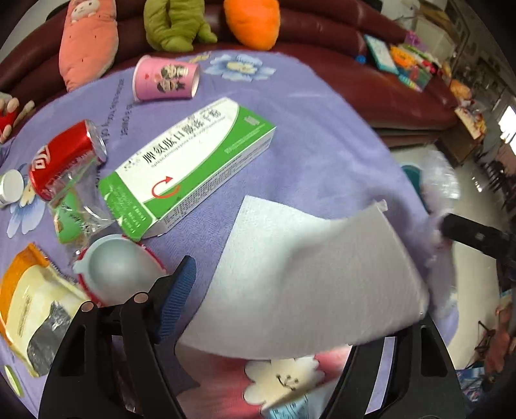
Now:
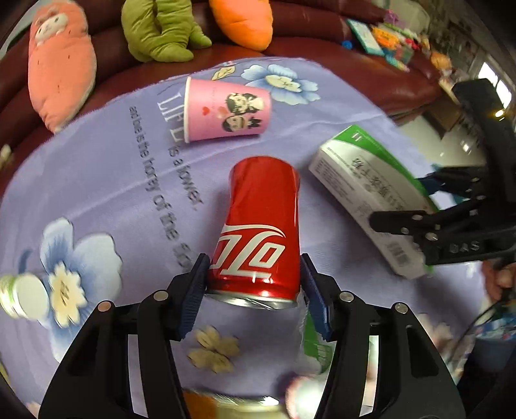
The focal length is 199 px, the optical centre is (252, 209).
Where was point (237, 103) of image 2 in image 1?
[168, 71]
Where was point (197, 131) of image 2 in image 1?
[140, 91]
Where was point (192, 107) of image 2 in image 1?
[138, 74]
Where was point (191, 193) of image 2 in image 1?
[123, 129]
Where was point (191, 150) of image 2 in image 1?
[140, 106]
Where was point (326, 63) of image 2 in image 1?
[321, 67]
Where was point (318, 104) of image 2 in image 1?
[261, 82]
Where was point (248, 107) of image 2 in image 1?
[176, 74]
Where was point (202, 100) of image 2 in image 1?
[146, 69]
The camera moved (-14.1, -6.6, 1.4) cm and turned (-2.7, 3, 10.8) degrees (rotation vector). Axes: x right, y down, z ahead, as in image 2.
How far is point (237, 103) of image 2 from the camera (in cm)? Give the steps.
In image 1: (168, 71)
Lens distortion: too large to triangulate
Estimated depth ≈ 17.2 cm
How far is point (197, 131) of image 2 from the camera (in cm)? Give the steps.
In image 1: (140, 91)
Lens distortion: too large to triangulate
Estimated depth ≈ 17.8 cm
